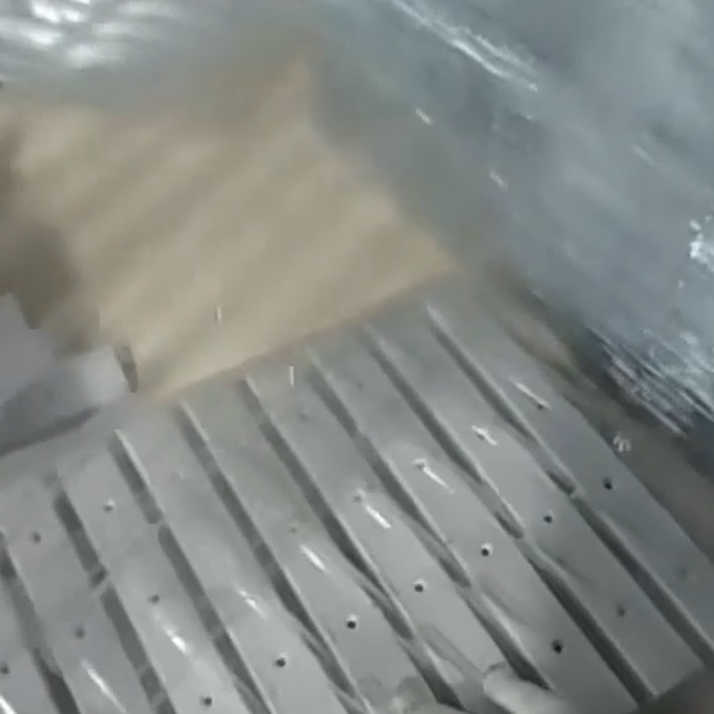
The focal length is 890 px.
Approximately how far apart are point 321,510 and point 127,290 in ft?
0.749

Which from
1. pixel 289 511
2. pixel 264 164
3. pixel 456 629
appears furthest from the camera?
pixel 264 164

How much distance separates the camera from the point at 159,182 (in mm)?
618

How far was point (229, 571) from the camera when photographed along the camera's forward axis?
1.416 feet

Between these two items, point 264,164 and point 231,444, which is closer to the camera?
point 231,444

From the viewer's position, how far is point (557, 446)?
0.481 m

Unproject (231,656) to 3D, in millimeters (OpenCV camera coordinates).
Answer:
(-60, 143, 403)

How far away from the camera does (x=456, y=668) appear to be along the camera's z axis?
399 mm

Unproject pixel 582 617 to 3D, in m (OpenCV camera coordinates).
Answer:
(0.109, 0.127, 0.420)

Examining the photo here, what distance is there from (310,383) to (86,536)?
14.7 cm

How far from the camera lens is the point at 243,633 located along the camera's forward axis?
41.1cm

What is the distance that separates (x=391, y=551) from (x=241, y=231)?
0.292 m

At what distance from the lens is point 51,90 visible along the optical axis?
1.877 feet

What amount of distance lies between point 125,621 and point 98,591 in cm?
2.2

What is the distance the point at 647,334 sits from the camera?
0.476 m

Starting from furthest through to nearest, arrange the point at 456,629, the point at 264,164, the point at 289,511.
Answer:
1. the point at 264,164
2. the point at 289,511
3. the point at 456,629

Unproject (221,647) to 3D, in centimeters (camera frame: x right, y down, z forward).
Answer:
(-6.5, 14.0, 40.6)

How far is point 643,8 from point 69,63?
33.8 cm

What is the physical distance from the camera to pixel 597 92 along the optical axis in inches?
17.67

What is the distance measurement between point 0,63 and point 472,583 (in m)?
0.400

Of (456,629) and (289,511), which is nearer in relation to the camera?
(456,629)

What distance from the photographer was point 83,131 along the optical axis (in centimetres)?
58.8
